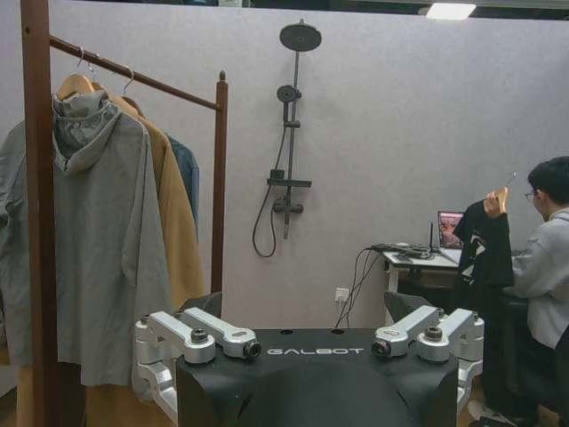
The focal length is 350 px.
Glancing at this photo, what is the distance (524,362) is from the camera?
1.35 meters

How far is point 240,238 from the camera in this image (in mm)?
2310

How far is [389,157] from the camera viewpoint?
7.292 feet

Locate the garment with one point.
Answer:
(187, 173)

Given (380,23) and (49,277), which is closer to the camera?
(49,277)

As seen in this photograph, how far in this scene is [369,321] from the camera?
7.553ft

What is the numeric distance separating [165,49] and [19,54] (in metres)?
0.88

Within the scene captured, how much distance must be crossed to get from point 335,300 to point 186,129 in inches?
58.27

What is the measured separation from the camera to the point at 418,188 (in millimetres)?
2236

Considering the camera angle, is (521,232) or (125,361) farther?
(521,232)

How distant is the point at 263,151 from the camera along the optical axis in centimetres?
224.8

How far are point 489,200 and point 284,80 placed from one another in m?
1.39

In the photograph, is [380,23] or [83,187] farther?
[380,23]

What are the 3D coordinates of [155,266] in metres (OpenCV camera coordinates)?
(-0.285, 0.104, 0.763)

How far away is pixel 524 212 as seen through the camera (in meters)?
2.22

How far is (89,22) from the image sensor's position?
2.20 meters

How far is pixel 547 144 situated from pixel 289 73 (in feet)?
5.50

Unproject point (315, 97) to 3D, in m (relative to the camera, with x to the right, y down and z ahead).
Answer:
(0.184, -0.765, 2.203)
